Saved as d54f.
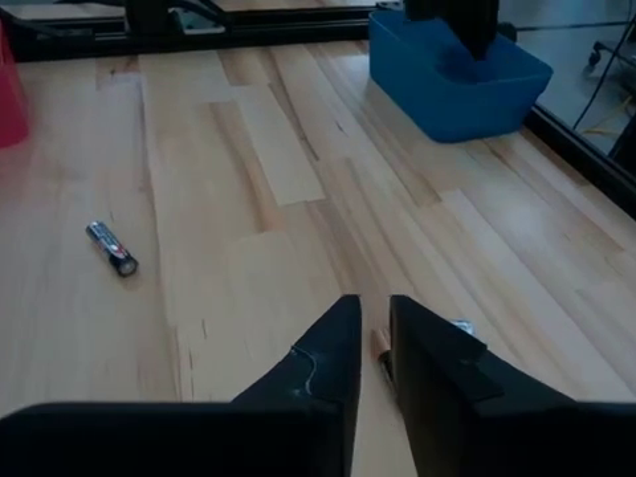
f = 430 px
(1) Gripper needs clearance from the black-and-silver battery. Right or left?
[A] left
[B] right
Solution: B
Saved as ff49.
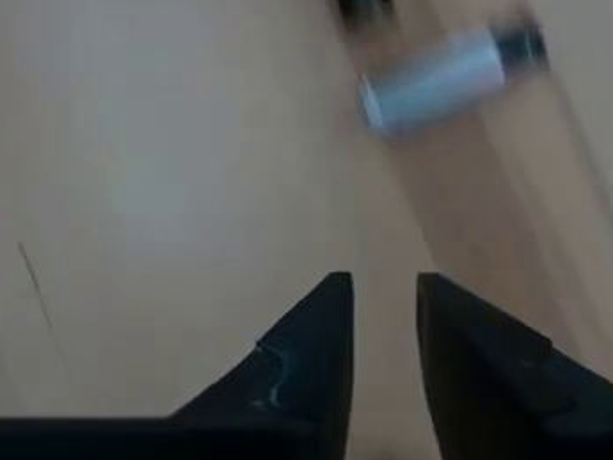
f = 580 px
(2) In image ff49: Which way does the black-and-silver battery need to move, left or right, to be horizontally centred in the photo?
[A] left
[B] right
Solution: A
